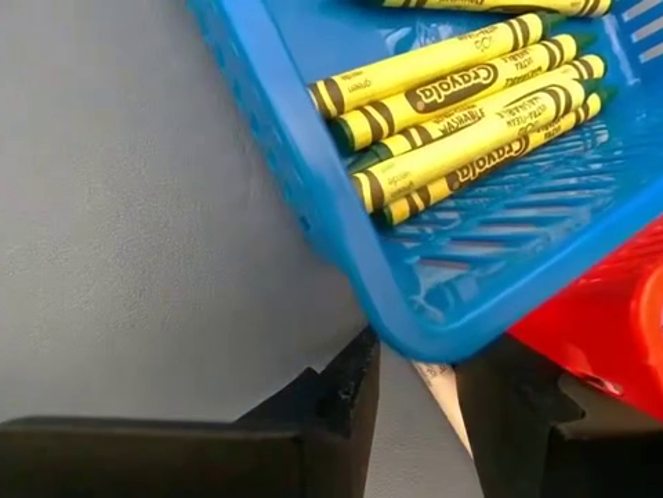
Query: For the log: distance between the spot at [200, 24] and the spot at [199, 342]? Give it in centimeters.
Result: 6.3 cm
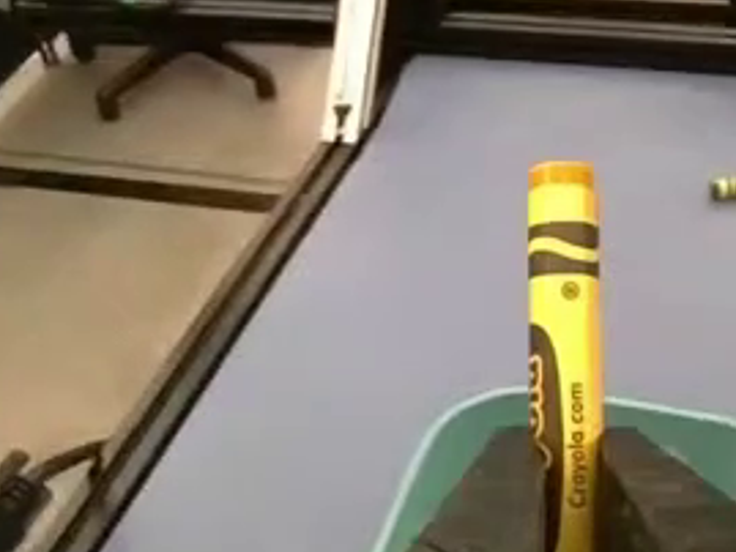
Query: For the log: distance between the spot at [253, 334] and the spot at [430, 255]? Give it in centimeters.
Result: 8.6 cm
